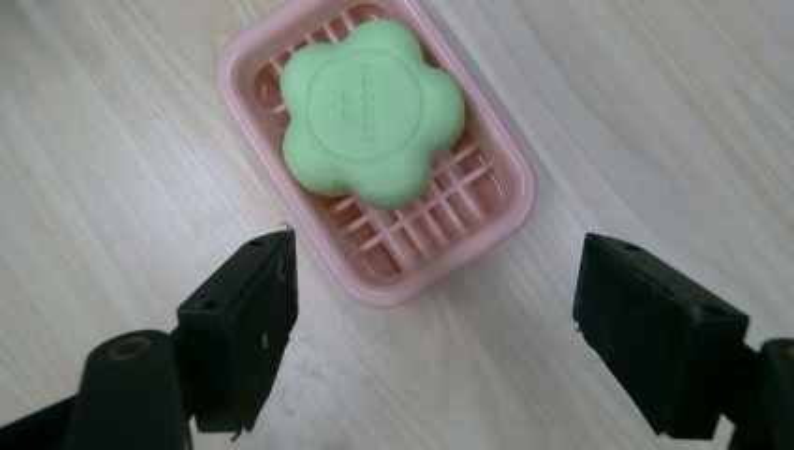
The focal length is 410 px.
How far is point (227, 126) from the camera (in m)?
0.19
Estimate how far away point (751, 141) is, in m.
0.18
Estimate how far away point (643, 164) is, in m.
0.18
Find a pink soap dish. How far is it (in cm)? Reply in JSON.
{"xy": [510, 201], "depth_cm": 15.4}
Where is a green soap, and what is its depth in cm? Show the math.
Position in the image: (373, 111)
Edge pixels: (289, 114), (465, 114)
Apparent size = 465 - 289 = 176 px
Actual size ≈ 5.9 cm
Distance from the camera = focal length * actual size / apparent size = 410 * 5.9 / 176 = 13.7 cm
